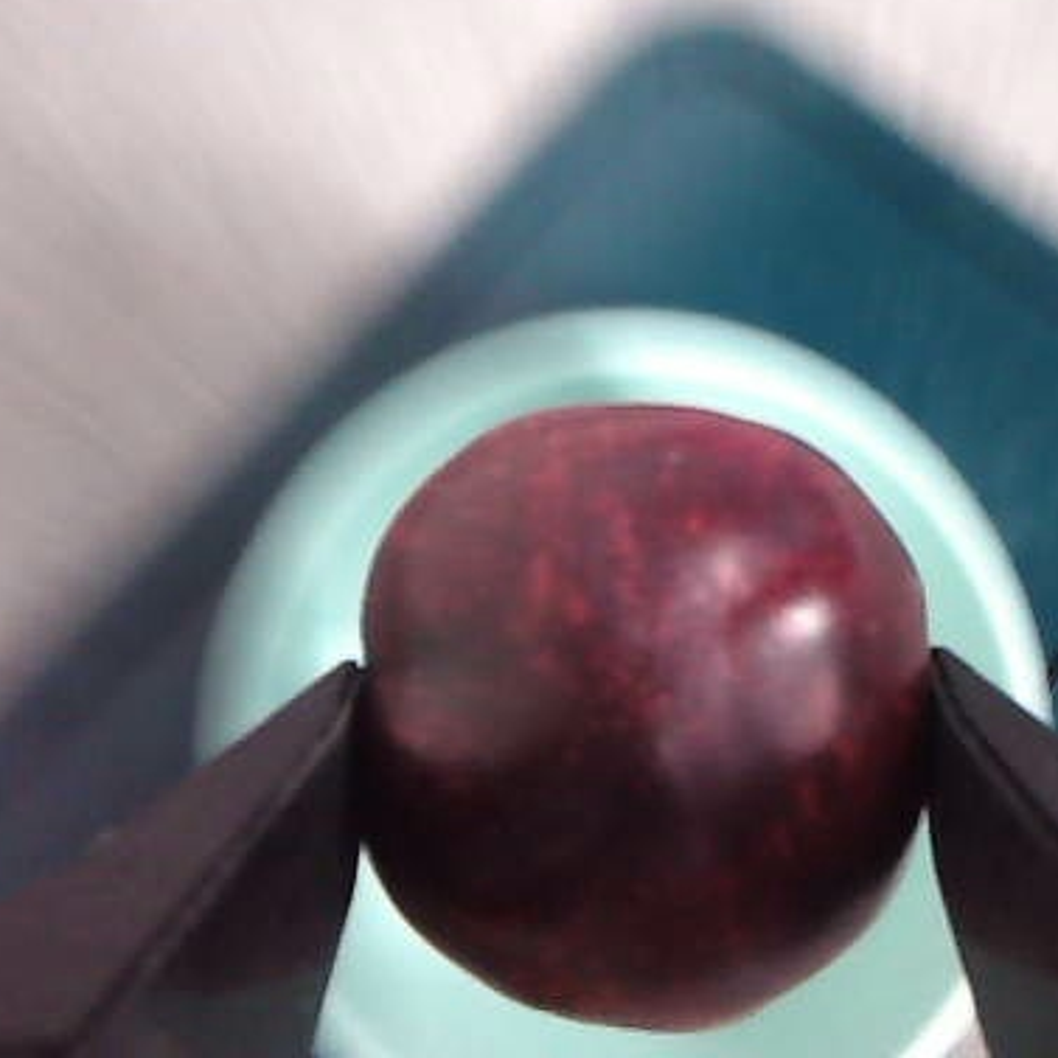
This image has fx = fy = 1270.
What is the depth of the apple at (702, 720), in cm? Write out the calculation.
True span ≈ 4.7 cm
Edges: (364, 703), (922, 731)
Apparent span = √((922 - 364)² + (731 - 703)²) = 559 px
Distance = focal length × true span / apparent span = 1270 × 4.7 / 559 = 10.7 cm
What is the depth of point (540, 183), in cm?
28.2
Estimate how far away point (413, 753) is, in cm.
10.3
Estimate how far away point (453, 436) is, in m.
0.207
